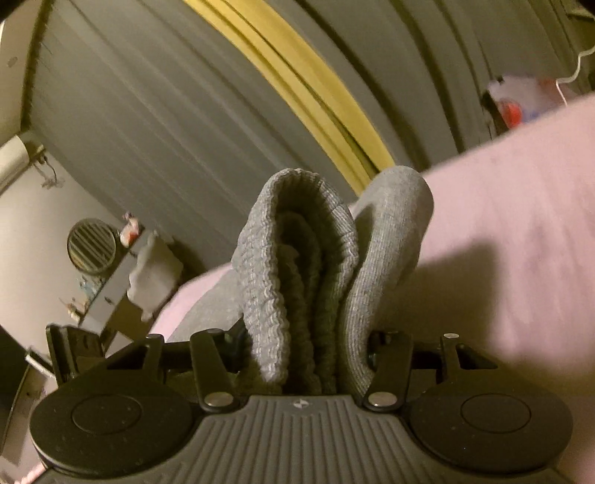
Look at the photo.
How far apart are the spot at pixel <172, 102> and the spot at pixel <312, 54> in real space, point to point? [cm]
around 70 cm
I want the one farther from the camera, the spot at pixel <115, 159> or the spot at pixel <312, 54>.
the spot at pixel <115, 159>
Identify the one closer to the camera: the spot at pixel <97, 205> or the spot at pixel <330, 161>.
the spot at pixel <330, 161>
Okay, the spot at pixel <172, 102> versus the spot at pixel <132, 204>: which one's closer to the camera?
the spot at pixel <172, 102>
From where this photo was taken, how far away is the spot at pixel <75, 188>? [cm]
around 168 cm
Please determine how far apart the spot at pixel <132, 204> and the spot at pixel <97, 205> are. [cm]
around 50 cm
